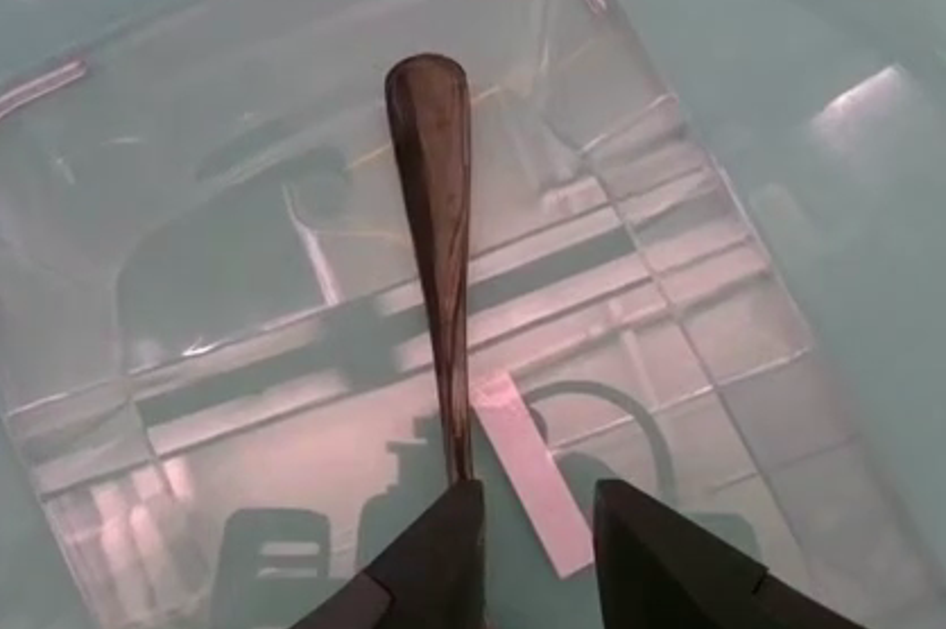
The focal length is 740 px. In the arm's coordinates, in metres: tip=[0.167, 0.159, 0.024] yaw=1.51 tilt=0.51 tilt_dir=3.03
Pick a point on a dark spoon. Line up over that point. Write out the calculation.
Dark spoon: at (431, 216)
Going straight down, the gripper lands at: (517, 506)
Offset right in the picture ≈ -0.016 m
Offset up in the picture ≈ 0.056 m
Picture right, in the arm's axes = (cos(yaw), sin(yaw)) = (cos(1.51), sin(1.51)) = (0.061, 0.998)
Picture up, in the arm's axes = (-sin(yaw), cos(yaw)) = (-0.998, 0.061)
Move = offset right × picture right + offset up × picture up = -0.016 × (0.061, 0.998) + 0.056 × (-0.998, 0.061) = (-0.057, -0.013) m
New position = tip + move = (0.167, 0.159) + (-0.057, -0.013) = (0.110, 0.146) m
Length of the move = √((-0.057)² + (-0.013)²) = 0.058 m
Lined up already (within 0.02 m)? 0.058 ≥ 0.02, so no
